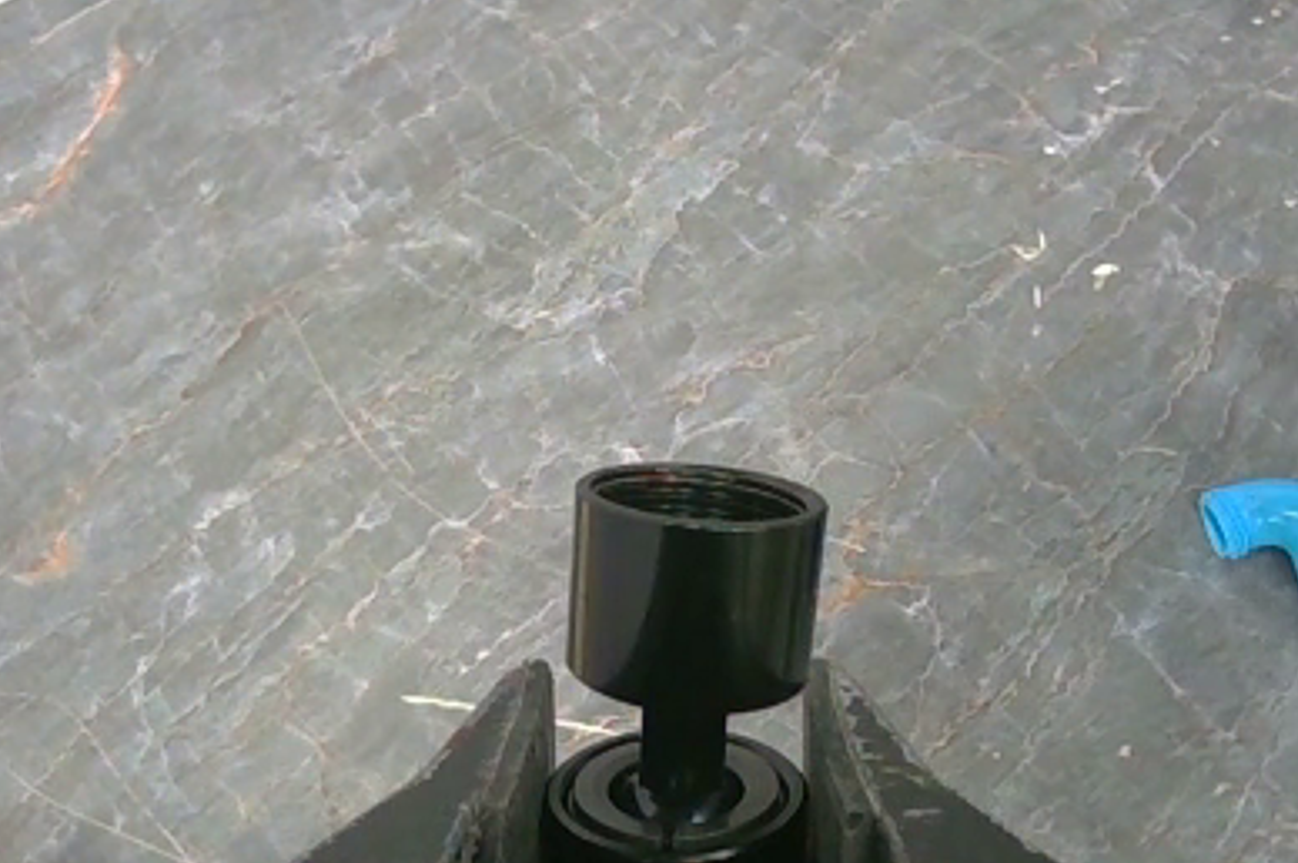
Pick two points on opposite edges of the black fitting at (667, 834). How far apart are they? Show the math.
Actual size ~ 1.9 cm
Edges: (547, 831), (804, 838)
Apparent size = sqrt((804 - 547)**2 + (838 - 831)**2) = 257 px
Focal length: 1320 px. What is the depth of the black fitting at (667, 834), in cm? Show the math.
Depth = focal length * actual size / apparent size = 1320 * 1.9 / 257 = 9.8 cm
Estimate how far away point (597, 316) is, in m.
0.433
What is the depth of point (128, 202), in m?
0.482
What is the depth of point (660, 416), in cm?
41.4
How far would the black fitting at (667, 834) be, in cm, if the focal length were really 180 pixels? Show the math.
Depth = focal length * actual size / apparent size = 180 * 1.9 / 257 = 1.3 cm
